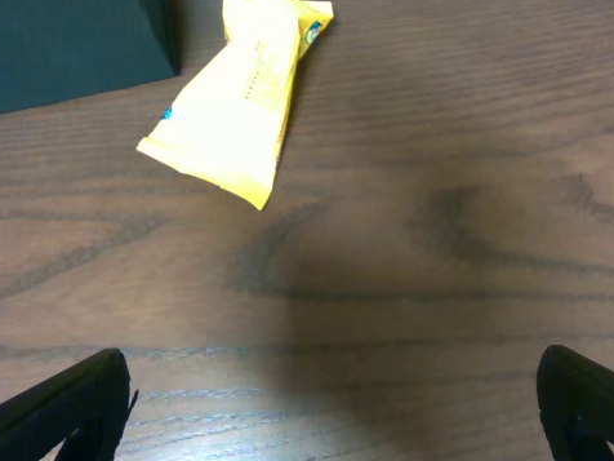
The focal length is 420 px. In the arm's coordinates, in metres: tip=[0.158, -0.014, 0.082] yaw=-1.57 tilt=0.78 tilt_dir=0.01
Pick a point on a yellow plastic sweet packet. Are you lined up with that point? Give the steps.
Yellow plastic sweet packet: pixel (217, 137)
Going straight down, the gripper lands at: (328, 381)
Offset right in the picture ≈ -0.054 m
Offset up in the picture ≈ 0.111 m
Picture right, in the arm's axes = (cos(yaw), sin(yaw)) = (cos(-1.57), sin(-1.57)) = (0.001, -1.000)
Picture up, in the arm's axes = (-sin(yaw), cos(yaw)) = (1.000, 0.001)
Move = offset right * picture right + offset up * picture up = -0.054 * (0.001, -1.000) + 0.111 * (1.000, 0.001) = (0.111, 0.054) m
Goal = tip + move = (0.158, -0.014) + (0.111, 0.054) = (0.269, 0.040) m
Distance to move = sqrt(0.111^2 + 0.054^2) = 0.123 m
Lined up (within 0.02 m)? 0.123 >= 0.02, so no
